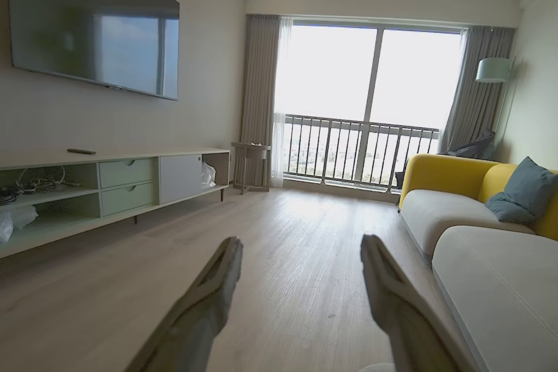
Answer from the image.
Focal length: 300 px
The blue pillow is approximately thirty-two centimetres in width.
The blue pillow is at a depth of one hundred forty-nine centimetres.
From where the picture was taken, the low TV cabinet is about one hundred thirty-three centimetres away.
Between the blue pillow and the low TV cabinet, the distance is two hundred twenty centimetres.
